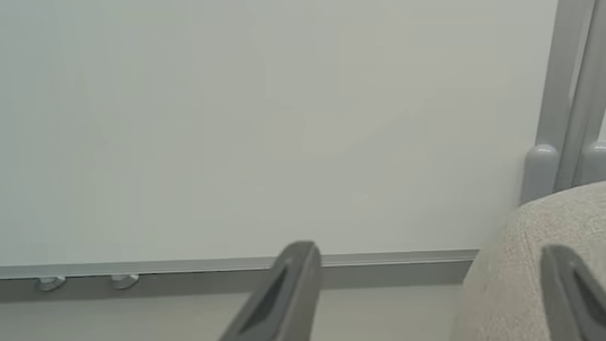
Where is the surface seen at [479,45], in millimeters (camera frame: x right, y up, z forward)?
(187, 133, 575)

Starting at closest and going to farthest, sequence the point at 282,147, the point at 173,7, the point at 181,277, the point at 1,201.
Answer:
the point at 173,7 < the point at 282,147 < the point at 1,201 < the point at 181,277

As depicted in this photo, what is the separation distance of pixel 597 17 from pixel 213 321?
600 millimetres

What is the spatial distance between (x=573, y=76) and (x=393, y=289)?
1.236 feet

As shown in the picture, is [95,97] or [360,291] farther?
[360,291]

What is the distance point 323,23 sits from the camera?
0.58 metres

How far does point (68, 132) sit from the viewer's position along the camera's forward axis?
668 millimetres

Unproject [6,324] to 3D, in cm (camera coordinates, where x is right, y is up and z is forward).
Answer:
(-39.0, -20.8, 80.0)

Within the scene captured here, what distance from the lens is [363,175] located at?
665 millimetres

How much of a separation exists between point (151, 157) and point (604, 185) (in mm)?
493

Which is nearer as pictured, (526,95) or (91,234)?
(526,95)

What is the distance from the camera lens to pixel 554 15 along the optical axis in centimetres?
55.2

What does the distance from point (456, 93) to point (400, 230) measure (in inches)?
7.83

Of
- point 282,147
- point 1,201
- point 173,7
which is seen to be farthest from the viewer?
point 1,201

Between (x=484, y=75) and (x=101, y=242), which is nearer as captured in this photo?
(x=484, y=75)

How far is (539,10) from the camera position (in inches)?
21.69

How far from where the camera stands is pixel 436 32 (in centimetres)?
57.2

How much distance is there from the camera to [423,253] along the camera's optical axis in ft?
2.36

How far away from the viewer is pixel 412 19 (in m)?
0.57

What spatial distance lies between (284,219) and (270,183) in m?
0.06

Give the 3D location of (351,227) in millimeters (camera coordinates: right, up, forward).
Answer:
(63, -74, 706)

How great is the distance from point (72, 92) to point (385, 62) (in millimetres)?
332

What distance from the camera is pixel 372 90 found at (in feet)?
2.00
